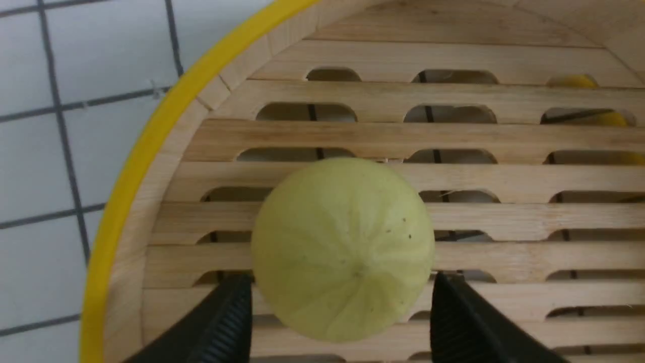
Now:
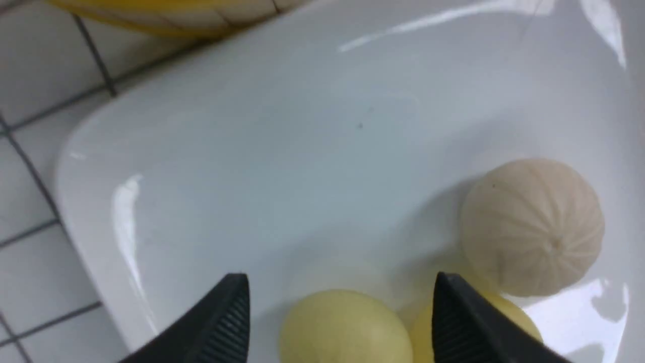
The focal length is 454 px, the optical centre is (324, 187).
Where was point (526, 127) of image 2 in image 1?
out of view
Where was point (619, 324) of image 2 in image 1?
out of view
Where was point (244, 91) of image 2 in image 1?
out of view
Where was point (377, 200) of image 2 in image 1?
out of view
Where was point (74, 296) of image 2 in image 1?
out of view
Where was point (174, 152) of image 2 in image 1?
out of view
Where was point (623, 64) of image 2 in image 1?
out of view
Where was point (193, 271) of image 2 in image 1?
out of view
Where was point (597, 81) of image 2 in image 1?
out of view
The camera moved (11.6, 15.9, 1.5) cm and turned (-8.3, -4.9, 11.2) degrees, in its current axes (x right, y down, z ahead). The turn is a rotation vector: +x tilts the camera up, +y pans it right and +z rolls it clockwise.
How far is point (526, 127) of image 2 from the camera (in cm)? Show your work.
Match in image 1: out of view, so can't triangulate
Depth by eye ≈ 19.6 cm
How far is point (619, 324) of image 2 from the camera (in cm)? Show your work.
Match in image 1: out of view, so can't triangulate
Depth by eye ≈ 21.0 cm
